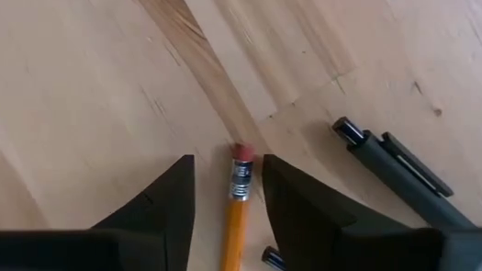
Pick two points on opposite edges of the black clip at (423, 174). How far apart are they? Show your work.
True span ≈ 2.9 cm
Edges: (382, 136), (447, 196)
Span in the image = √((447 - 382)² + (196 - 136)²) = 88 px
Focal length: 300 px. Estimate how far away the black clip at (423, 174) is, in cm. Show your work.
Distance from the camera = focal length × true span / span in the image = 300 × 2.9 / 88 = 9.9 cm
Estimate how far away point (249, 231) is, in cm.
10.8
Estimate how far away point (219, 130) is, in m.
0.106
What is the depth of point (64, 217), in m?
0.115
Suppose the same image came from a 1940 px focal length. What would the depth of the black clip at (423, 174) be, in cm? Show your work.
Distance from the camera = focal length × true span / span in the image = 1940 × 2.9 / 88 = 63.9 cm
